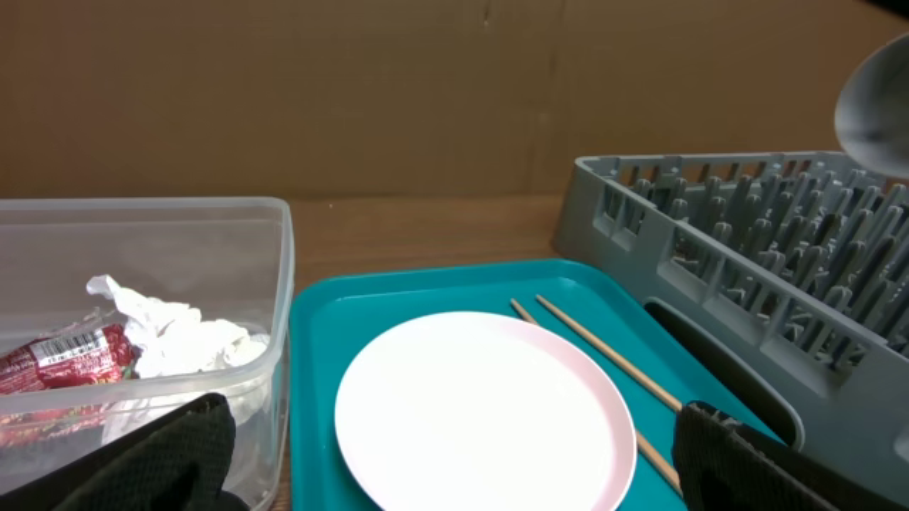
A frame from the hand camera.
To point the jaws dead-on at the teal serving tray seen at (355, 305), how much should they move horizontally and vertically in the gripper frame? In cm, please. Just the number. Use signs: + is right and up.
(-8.7, -14.2)
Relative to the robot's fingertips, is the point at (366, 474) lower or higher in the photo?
lower
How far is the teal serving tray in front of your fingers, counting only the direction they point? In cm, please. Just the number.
27.0
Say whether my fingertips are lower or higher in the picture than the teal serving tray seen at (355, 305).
lower
